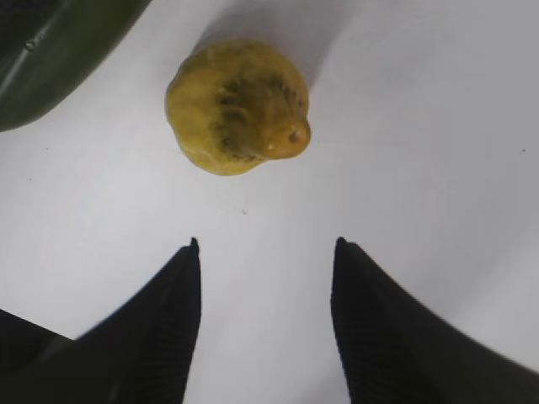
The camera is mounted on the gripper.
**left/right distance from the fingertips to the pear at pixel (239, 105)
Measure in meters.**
Left: 0.011 metres.

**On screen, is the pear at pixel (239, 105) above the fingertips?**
Yes.

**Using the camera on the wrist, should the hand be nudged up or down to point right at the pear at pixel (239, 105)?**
Up.

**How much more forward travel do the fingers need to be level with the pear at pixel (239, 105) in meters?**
0.089 metres.

